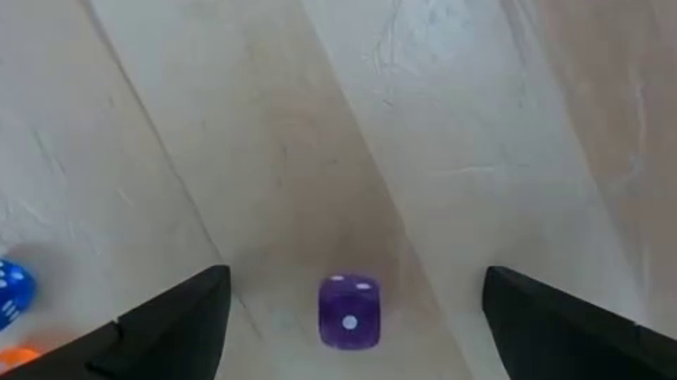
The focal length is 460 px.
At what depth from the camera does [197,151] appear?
0.351 ft

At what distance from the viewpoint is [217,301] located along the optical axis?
0.093 meters

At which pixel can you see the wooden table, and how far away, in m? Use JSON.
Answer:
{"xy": [456, 118], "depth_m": 0.105}

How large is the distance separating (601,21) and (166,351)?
4.27 inches

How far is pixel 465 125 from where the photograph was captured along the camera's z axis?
0.345ft

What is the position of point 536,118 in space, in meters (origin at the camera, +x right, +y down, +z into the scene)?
(0.044, -0.016, 0.105)

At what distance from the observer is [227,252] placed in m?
0.110

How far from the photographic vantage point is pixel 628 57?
10.3cm

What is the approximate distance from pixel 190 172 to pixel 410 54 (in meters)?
0.057

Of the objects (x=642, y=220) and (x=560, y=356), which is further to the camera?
(x=642, y=220)

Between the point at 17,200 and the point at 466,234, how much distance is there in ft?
0.361

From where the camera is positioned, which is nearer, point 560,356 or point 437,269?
point 560,356

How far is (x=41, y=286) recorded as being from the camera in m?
0.112

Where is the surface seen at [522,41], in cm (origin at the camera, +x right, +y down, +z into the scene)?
(4.0, -3.2, 10.3)

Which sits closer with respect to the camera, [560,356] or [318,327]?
[560,356]

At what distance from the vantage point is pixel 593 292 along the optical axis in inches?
4.31

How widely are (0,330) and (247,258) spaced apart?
62 mm

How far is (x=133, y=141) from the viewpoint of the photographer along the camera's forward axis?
0.107 metres

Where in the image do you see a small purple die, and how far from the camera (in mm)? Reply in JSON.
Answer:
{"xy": [349, 311], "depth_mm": 97}
